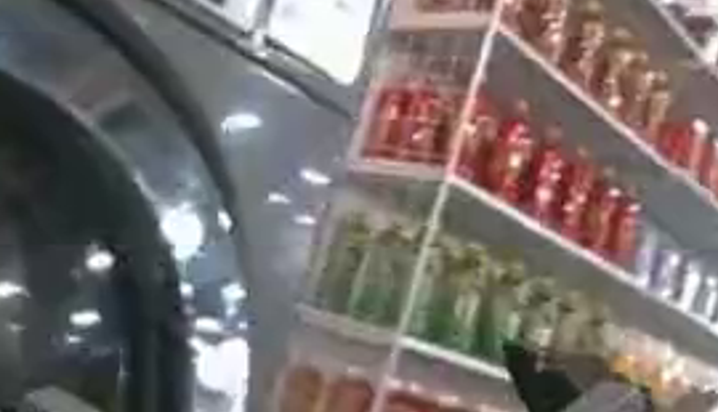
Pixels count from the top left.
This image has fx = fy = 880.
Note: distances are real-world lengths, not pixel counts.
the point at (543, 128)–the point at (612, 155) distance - 25.3 centimeters
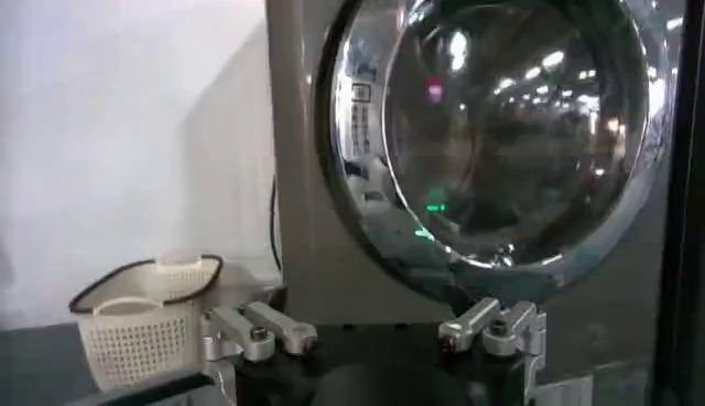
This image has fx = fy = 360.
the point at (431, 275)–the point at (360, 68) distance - 28.4 centimeters
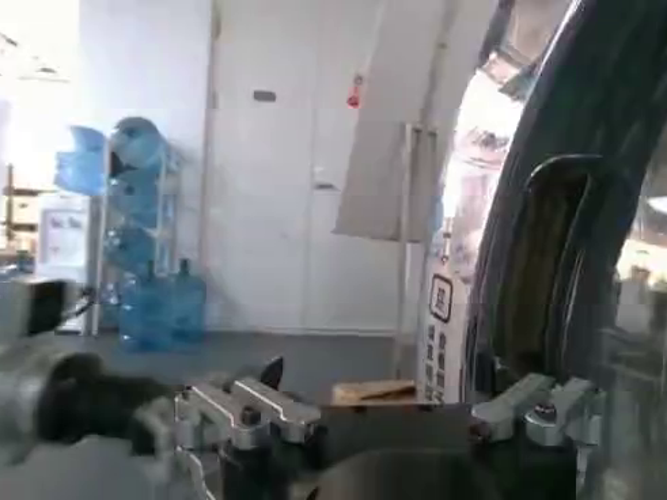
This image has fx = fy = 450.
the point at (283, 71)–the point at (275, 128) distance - 43.3 centimeters
